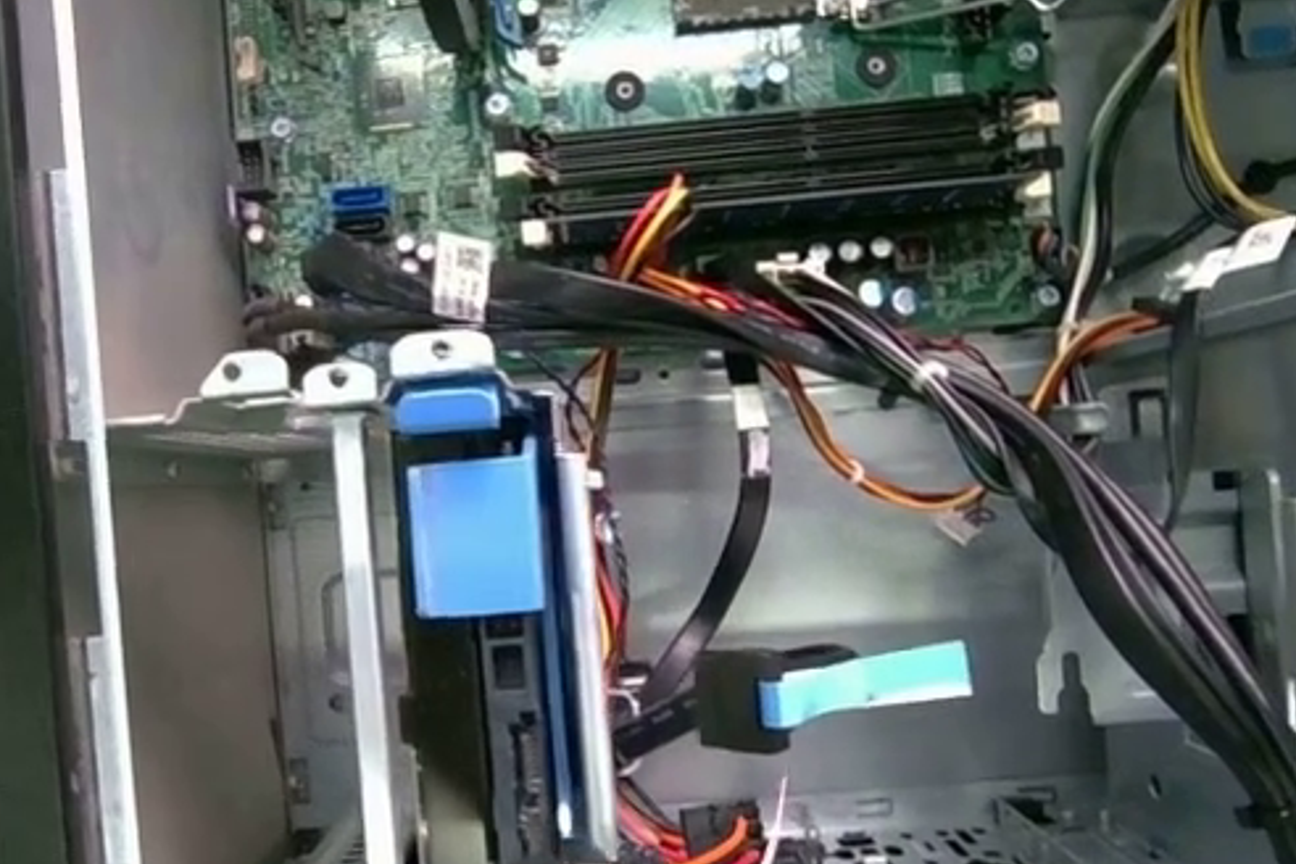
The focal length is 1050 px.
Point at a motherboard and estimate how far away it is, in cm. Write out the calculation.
Pixel: (493, 46)
Edge pixels: (233, 90), (1049, 90)
Apparent span = 1049 − 233 = 816 px
Real span ≈ 24.2 cm
Depth = focal length × real span ÷ apparent span = 1050 × 24.2 ÷ 816 = 31.1 cm
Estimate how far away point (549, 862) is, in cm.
14.7
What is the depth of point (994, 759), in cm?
32.5
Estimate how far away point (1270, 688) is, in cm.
20.1
